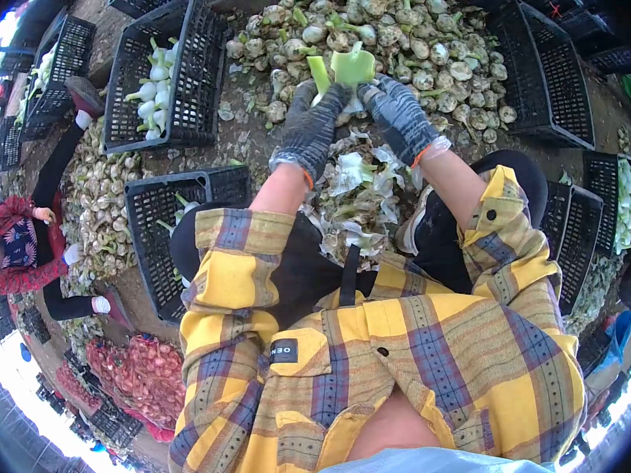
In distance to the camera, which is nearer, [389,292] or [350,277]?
[389,292]

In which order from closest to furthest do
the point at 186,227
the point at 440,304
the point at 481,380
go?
1. the point at 481,380
2. the point at 440,304
3. the point at 186,227

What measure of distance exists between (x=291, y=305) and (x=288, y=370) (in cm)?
19.3

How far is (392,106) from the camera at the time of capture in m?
0.216

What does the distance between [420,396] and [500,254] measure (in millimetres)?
191

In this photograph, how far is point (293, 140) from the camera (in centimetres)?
25.7

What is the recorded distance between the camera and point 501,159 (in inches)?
11.01

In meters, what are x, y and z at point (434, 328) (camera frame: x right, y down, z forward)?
(0.126, 0.098, 0.222)

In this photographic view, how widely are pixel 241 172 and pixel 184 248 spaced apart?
0.368 m

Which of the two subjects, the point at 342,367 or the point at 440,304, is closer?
the point at 342,367

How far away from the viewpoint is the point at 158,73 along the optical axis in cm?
50.1

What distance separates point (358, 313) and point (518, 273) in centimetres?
19.7

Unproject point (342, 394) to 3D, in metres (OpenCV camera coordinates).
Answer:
(0.026, 0.148, 0.190)

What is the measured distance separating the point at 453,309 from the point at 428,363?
0.067 meters

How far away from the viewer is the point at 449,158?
22.5 centimetres

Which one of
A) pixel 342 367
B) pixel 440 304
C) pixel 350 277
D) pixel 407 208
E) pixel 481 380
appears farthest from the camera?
pixel 407 208

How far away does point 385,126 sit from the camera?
22.8 cm

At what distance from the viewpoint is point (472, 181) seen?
229 mm

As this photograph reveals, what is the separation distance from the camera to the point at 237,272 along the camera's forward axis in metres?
0.242

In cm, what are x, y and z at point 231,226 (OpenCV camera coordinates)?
(-9.5, -1.1, 26.2)

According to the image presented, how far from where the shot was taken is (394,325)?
0.245 meters

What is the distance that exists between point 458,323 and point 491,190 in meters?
0.148

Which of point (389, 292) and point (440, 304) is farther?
point (389, 292)
